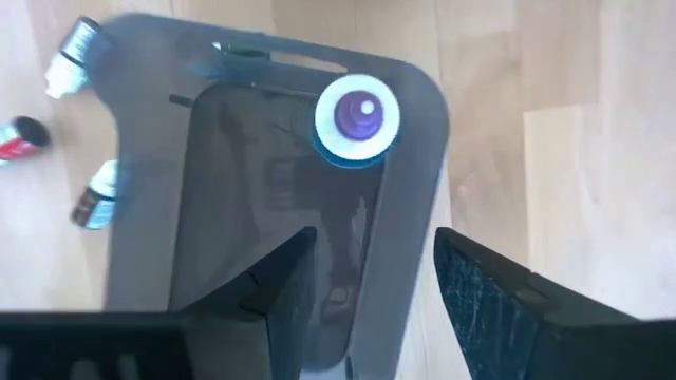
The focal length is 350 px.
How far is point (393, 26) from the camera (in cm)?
19.7
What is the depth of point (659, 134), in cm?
20.4
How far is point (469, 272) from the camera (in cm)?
8.0
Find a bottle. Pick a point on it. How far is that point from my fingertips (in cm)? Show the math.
Where the fingertips would meet: pixel (370, 248), depth ≈ 10.9 cm
Bottle: pixel (92, 212), depth ≈ 19.5 cm
Ahead = object depth - fingertip depth = 19.5 - 10.9 = 8.6 cm
Right of the fingertips ≈ -15.0 cm
Down from the fingertips ≈ -0.5 cm
Total distance = sqrt(ahead^2 + right^2 + down^2) = sqrt(8.6^2 + (-15.0)^2 + (-0.5)^2) = 17.3 cm
